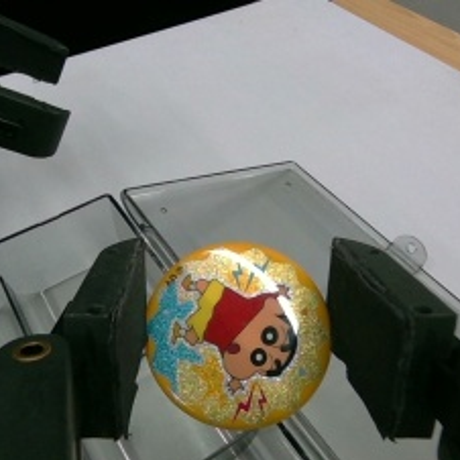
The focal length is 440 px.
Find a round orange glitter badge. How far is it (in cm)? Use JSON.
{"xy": [237, 316], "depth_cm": 8.8}
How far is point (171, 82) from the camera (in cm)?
35.3
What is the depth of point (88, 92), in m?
0.345
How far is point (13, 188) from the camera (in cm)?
27.7
